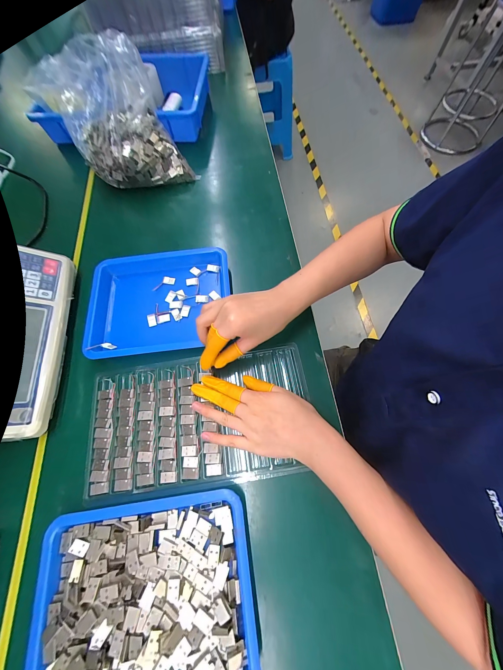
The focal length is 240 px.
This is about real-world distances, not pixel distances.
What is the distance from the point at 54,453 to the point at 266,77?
5.861 ft

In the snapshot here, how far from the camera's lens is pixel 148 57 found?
1.986ft

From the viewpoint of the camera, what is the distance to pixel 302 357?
14.03 inches

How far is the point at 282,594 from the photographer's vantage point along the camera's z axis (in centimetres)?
26.3

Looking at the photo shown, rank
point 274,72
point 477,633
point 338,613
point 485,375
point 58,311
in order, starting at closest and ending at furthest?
point 485,375 < point 477,633 < point 338,613 < point 58,311 < point 274,72

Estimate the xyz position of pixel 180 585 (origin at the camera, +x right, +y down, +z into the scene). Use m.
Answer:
(-0.073, 0.259, 0.253)

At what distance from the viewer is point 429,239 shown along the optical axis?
0.853ft

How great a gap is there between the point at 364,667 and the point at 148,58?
3.713 feet

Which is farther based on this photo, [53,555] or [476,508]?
[53,555]

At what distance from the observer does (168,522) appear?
0.278 m

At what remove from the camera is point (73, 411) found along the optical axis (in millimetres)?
355

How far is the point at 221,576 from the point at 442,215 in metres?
0.432

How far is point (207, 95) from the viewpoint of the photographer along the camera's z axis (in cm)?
65.1

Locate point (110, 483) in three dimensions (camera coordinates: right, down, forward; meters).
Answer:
(-0.172, 0.181, 0.298)

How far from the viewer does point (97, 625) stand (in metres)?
0.240

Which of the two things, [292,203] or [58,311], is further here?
[292,203]

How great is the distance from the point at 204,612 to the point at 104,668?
97mm

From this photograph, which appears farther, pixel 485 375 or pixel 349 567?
pixel 349 567

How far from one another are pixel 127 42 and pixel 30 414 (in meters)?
0.593

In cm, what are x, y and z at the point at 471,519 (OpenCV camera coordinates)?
(15.2, 12.7, 16.9)

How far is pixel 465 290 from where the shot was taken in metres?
0.203

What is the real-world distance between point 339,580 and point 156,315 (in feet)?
1.318

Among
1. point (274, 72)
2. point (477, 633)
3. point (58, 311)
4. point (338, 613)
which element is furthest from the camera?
point (274, 72)
